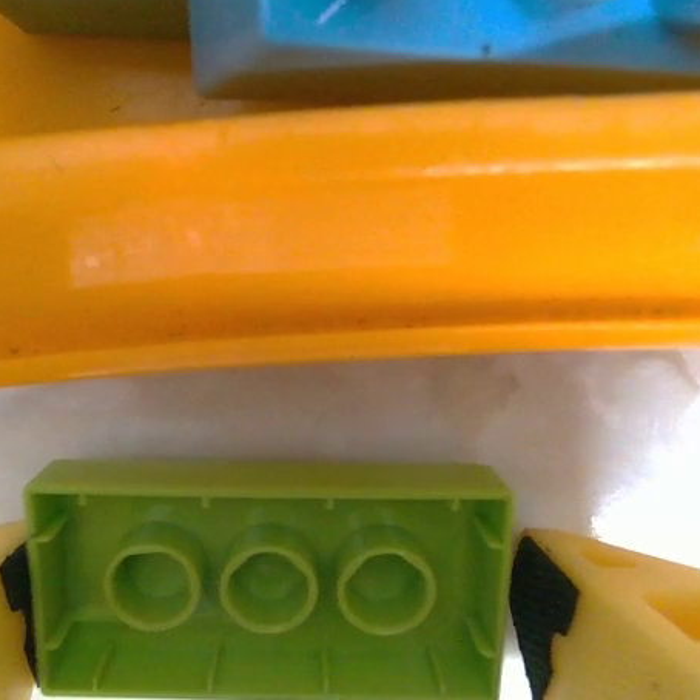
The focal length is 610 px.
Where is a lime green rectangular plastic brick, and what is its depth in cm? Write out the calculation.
Position in the image: (191, 577)
Endpoints: (32, 577), (508, 583)
Size in pixels = sqrt((508 - 32)^2 + (583 - 577)^2) = 476 px
Actual size: about 6.4 cm
Distance = focal length * actual size / size in pixels = 610 * 6.4 / 476 = 8.2 cm
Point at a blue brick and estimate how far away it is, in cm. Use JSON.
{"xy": [281, 28], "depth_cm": 4.5}
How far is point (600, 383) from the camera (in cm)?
8.9
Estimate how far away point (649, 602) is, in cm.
7.0
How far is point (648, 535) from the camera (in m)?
0.093
